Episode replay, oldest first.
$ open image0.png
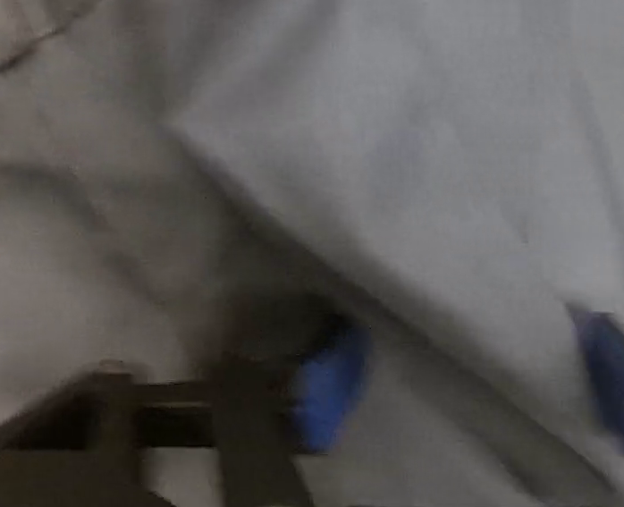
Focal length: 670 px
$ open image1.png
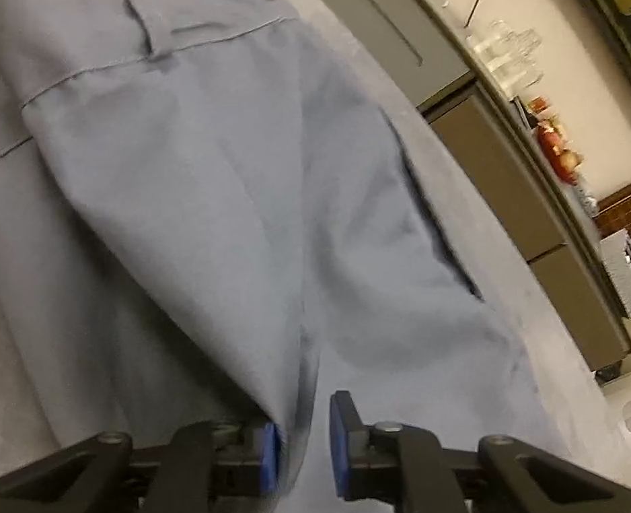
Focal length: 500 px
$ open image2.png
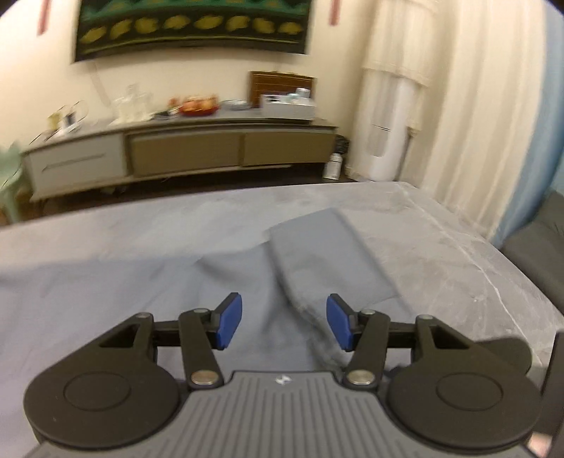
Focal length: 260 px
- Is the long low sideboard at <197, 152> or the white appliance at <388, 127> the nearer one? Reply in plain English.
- The long low sideboard is in front.
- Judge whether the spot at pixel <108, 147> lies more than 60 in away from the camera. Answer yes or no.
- No.
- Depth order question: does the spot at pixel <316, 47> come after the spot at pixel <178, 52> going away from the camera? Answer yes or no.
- Yes.
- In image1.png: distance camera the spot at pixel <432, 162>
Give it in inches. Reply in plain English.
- The spot at pixel <432, 162> sits about 21.5 in away.
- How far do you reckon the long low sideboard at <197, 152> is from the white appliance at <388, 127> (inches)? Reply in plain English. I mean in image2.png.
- roughly 48.1 in
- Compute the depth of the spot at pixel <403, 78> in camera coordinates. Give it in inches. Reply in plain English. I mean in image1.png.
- Somewhere near 57.7 in.
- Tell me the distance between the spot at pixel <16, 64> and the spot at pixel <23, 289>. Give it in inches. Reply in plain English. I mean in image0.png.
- Straight line: 2.0 in.
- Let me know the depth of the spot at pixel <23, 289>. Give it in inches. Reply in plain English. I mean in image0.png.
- About 5.9 in from the camera.
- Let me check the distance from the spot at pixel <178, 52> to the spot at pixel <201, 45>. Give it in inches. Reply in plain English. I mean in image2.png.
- The distance is about 6.3 in.
